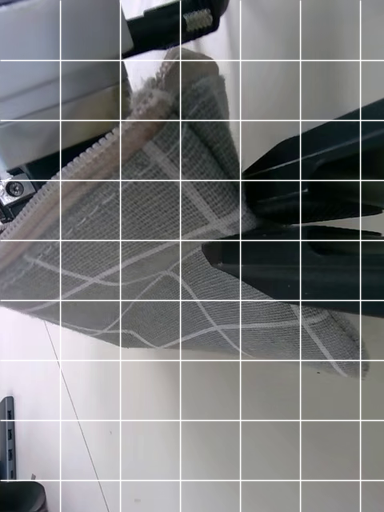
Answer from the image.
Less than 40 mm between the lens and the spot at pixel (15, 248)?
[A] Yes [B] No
[B] No
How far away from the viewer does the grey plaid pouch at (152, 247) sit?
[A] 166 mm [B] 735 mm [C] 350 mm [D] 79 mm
[D] 79 mm
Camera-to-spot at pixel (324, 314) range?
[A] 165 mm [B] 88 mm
[B] 88 mm
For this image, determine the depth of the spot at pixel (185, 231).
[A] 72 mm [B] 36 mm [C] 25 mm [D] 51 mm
[A] 72 mm
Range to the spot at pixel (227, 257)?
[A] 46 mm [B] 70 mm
[B] 70 mm
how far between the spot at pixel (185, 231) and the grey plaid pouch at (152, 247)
12 mm
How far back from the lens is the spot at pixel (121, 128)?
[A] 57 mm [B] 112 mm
[A] 57 mm
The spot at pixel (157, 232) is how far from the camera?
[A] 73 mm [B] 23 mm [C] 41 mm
[A] 73 mm
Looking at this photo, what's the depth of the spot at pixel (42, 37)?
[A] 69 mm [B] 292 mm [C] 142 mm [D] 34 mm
[A] 69 mm
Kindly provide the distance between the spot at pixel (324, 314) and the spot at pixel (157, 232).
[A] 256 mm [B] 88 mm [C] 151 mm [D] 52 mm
[D] 52 mm
